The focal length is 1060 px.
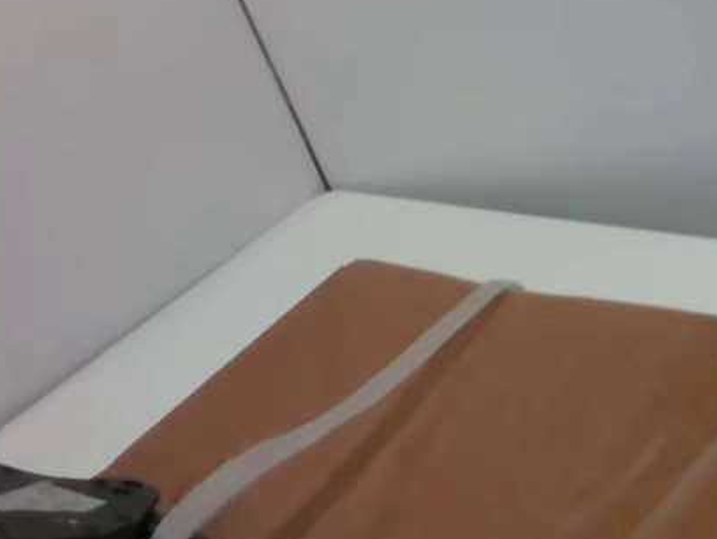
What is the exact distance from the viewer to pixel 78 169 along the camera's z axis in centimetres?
81.2

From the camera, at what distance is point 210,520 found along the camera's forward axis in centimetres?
34.6

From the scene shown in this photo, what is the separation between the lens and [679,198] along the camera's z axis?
68.7 centimetres

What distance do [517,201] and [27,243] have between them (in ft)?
1.198

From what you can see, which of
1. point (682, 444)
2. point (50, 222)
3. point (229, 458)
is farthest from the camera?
point (50, 222)

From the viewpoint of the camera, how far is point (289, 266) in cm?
81.7

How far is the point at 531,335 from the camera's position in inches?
13.93

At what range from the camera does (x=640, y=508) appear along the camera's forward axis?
27.2 centimetres

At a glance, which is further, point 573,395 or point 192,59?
point 192,59

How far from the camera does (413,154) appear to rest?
84.3 cm

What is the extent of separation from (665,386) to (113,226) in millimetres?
604

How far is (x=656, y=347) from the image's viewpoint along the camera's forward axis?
0.321 m

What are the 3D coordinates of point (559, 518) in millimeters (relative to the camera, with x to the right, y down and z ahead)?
(52, 65, 282)

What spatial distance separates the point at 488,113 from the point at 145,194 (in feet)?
0.932

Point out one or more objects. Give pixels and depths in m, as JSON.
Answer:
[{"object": "carton", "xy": [626, 474], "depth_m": 0.284}]

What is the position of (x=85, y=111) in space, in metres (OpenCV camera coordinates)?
(-0.207, -0.120, 0.808)

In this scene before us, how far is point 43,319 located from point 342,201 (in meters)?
0.255

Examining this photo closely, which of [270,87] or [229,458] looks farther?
[270,87]
